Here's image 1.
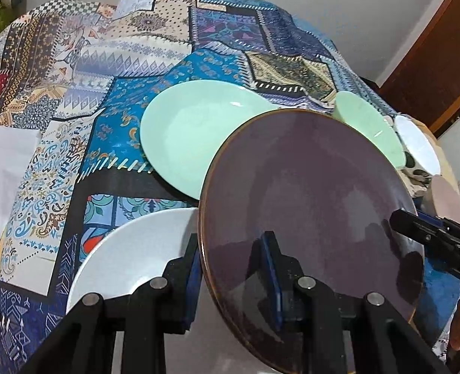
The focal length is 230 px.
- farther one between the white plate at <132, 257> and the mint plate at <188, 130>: the mint plate
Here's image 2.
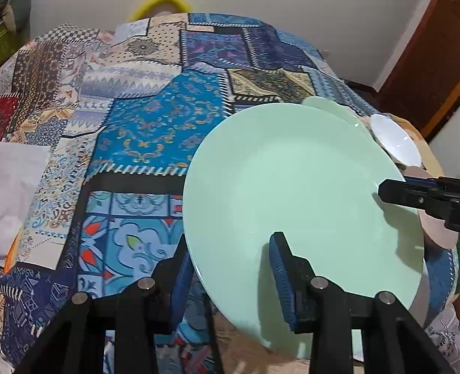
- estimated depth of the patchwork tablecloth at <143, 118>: 31 cm
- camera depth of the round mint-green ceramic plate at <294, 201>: 15 cm
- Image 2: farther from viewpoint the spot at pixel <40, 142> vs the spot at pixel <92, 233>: the spot at pixel <40, 142>
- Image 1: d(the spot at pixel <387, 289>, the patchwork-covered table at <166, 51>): 49 cm
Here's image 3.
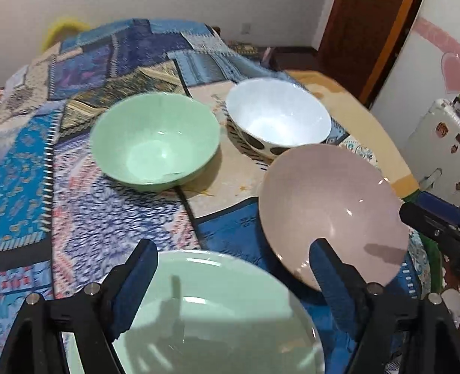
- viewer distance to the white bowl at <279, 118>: 33 cm
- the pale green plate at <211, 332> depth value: 16 cm
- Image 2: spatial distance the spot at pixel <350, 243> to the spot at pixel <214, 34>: 69 cm
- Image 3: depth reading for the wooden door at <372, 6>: 112 cm
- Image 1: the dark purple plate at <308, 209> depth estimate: 15 cm
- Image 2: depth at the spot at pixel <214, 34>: 59 cm
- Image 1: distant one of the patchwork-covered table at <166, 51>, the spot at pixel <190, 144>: the patchwork-covered table at <166, 51>
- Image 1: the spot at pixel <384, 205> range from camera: 16 cm
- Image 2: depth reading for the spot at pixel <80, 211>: 23 cm
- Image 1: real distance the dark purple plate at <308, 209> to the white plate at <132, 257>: 13 cm
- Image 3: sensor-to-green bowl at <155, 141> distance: 28 cm
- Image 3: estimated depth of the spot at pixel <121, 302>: 7 cm
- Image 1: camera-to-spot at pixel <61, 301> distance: 13 cm
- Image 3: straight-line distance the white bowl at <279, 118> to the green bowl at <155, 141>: 18 cm
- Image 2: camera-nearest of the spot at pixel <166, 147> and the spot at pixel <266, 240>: the spot at pixel <266, 240>
